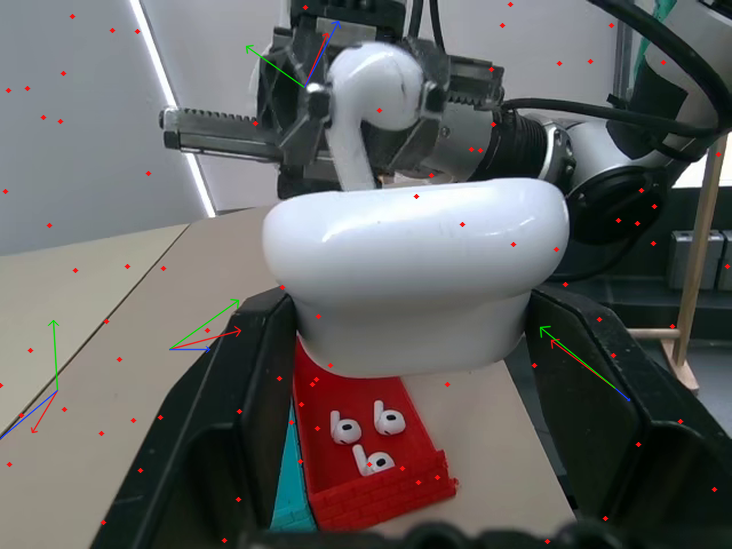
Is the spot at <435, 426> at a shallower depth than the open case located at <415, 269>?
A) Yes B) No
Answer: B
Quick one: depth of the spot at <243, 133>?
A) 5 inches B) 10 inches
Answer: A
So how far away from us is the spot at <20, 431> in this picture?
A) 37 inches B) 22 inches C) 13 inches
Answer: C
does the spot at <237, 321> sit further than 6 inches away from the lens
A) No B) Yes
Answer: A
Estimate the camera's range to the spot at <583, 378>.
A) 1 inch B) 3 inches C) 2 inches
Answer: B
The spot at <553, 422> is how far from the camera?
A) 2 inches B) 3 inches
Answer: B
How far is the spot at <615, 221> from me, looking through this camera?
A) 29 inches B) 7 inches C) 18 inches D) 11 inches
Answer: D
